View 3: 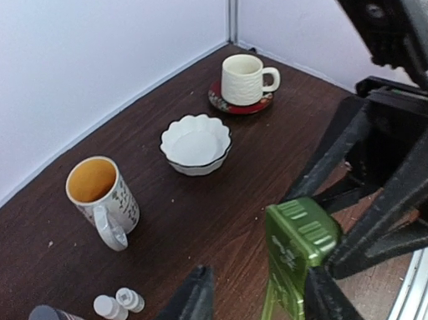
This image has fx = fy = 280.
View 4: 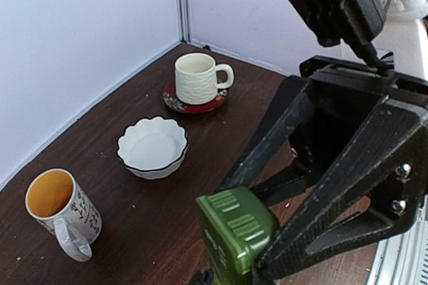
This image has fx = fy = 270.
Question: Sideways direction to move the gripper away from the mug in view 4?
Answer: right

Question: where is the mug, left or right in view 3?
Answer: left

